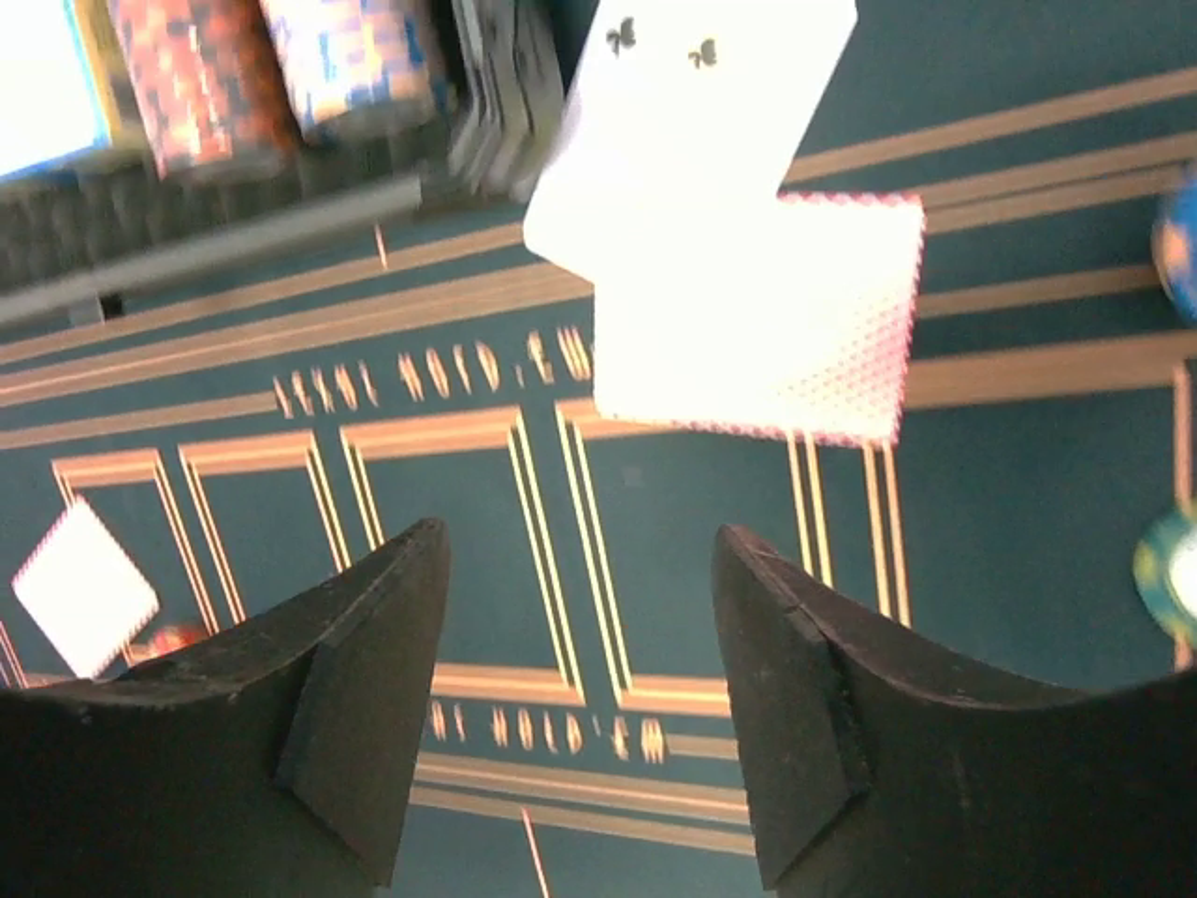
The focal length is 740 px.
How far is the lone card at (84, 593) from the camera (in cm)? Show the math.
Actual size ≈ 6.9 cm
Opposite edges: (43, 539), (125, 646)
Size in pixels = √((125 - 43)² + (646 - 539)²) = 135 px
Depth = focal length · actual size / size in pixels = 740 · 6.9 / 135 = 37.8 cm
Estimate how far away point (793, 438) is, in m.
0.21
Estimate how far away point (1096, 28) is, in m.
0.16
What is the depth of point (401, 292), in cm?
24.6
